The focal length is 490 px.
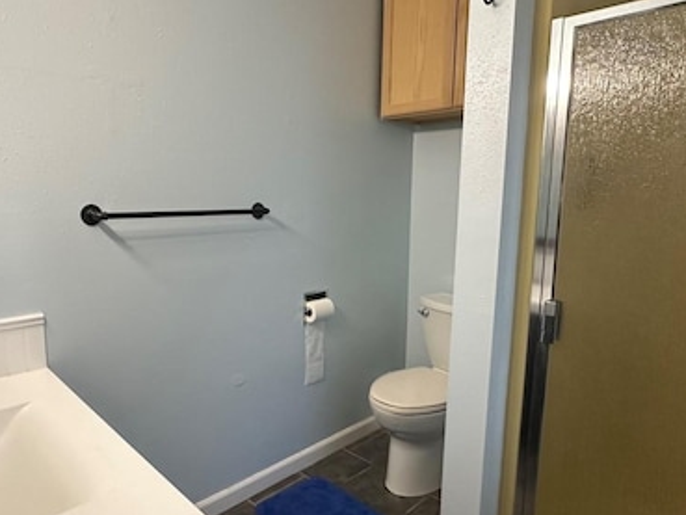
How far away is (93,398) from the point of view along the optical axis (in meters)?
1.44

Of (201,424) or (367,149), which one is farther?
(367,149)

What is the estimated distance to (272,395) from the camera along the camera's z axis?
79.4 inches

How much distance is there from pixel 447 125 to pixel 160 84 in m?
1.39

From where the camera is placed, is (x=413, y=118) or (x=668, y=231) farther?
(x=413, y=118)

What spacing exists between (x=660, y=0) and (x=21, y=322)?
176 centimetres

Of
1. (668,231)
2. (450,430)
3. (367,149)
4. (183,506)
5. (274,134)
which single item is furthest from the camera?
(367,149)

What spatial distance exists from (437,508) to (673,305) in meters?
1.22

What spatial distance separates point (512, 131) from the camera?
133 centimetres

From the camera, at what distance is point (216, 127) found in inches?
65.7

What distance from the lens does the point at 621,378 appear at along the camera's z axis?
1.34 m

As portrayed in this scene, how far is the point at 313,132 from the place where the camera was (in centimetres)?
202

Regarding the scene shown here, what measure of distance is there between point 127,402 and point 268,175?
37.5 inches

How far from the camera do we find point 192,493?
1773mm

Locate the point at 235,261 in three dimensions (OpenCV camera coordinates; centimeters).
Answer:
(-41, 1, 179)

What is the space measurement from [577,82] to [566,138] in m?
0.14

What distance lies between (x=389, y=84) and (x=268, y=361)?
1304 millimetres

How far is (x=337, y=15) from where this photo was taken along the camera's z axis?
2.05 m

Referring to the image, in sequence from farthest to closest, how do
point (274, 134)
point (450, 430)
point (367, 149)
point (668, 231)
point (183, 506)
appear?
point (367, 149), point (274, 134), point (450, 430), point (668, 231), point (183, 506)

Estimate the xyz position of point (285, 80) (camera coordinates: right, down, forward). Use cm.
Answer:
(-24, -67, 188)

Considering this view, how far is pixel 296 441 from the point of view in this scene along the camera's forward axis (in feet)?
7.06

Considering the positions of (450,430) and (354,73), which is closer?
(450,430)

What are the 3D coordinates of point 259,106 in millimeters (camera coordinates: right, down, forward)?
(-322, -555, 1797)
